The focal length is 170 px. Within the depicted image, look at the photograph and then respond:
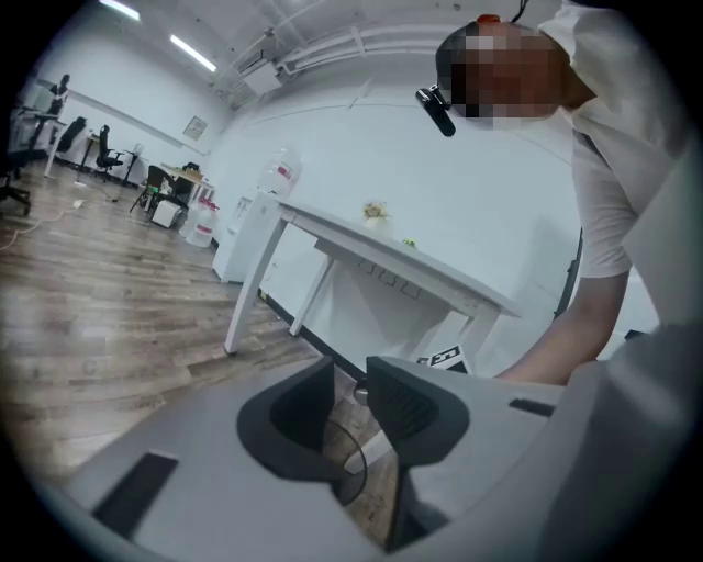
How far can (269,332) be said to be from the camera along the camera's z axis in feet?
3.340

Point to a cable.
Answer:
(365, 467)

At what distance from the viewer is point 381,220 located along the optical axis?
105.0 cm

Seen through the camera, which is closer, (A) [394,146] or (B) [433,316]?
(B) [433,316]

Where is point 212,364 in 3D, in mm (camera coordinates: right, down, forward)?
(-597, 400, 553)

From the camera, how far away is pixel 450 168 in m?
0.897

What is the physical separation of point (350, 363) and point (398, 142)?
1.677m

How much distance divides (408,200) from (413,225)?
18.5cm

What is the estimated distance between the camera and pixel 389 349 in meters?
0.924

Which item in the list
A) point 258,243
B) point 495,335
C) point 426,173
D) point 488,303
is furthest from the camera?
point 258,243

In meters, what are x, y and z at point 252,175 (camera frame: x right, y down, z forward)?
(-1.267, -1.326, 1.811)

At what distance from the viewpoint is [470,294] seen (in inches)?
13.25

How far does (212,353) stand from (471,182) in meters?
1.755

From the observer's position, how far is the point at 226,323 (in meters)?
0.858

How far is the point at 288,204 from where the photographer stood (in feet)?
1.855

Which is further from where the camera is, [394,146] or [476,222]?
[394,146]

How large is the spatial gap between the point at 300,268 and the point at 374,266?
776 mm

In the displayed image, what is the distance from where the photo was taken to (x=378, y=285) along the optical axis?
39.21 inches
